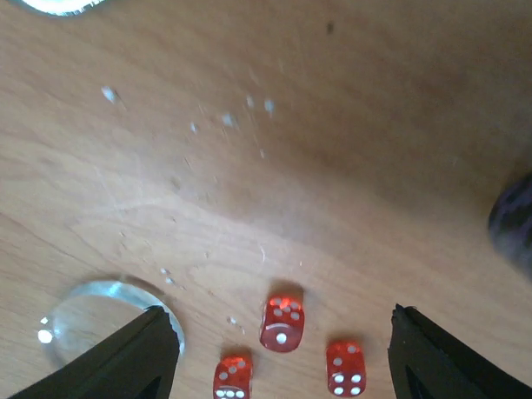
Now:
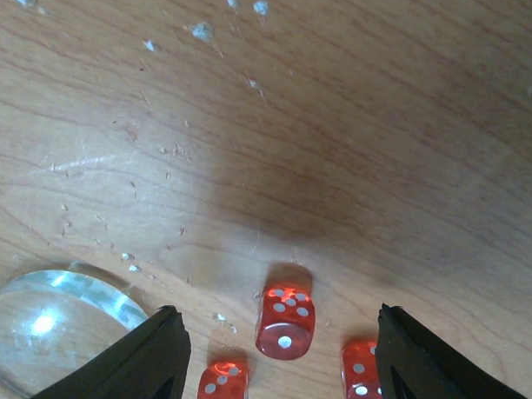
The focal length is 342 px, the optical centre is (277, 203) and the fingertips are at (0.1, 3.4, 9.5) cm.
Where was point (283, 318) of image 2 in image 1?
[280, 321]
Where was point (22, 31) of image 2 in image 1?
[106, 116]
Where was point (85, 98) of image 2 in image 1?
[145, 161]
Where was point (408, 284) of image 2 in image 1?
[375, 298]
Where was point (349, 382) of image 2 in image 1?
[330, 373]
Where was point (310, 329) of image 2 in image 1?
[300, 329]
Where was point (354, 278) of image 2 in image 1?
[335, 292]
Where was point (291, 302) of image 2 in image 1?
[287, 309]
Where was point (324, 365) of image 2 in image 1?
[312, 361]
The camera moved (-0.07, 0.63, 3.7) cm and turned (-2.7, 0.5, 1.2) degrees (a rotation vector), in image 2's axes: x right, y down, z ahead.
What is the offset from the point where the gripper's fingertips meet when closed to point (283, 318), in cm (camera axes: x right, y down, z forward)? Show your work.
Same point in image 1: (280, 321)
Lens distortion: small
Without the rotation = (280, 321) rotated by (2.7, -0.5, -1.2) degrees = (279, 303)
Shift in y = 303 - 318 = -15 px
Pixels from centre = 303 - 203 = 100 px
Depth = (focal length * move down - pixels from centre * move ahead) / shift = (342 * 0.63 - 100 * 3.7) / (-15) = (215.46 - 370) / (-15) = -154.54 / (-15) = 10.3 cm
Right of the camera = (x - centre x) * depth / focal length = (283 - 277) * 10.3 / 342 = 0.2 cm
Down from the camera = (y - centre y) * depth / focal length = (318 - 203) * 10.3 / 342 = 3.5 cm
From the fingertips = (right, down, depth) - fingertips = (0.2, 3.5, 10.3) - (0.1, 3.4, 9.5) = (0.1, 0.1, 0.8) cm
Between the fingers? maybe
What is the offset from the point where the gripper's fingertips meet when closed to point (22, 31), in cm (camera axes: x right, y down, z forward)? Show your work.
Same point in image 1: (106, 116)
Lens distortion: small
Without the rotation = (106, 116) rotated by (2.7, -0.5, -1.2) degrees = (98, 102)
Shift in x = 98 - 22 = 76 px
Pixels from centre = 98 - 277 = -179 px
Depth = (focal length * move right - pixels from centre * move ahead) / shift = (342 * (-0.07) - (-179) * 3.7) / 76 = (-23.94 - (-662.3)) / 76 = 638.36 / 76 = 8.4 cm
Right of the camera: about -6.4 cm
Down from the camera: about -4.3 cm
From the fingertips = (right, down, depth) - fingertips = (-6.4, -4.3, 8.4) - (0.1, 3.4, 9.5) = (-6.5, -7.7, -1.1) cm
Between the fingers? no
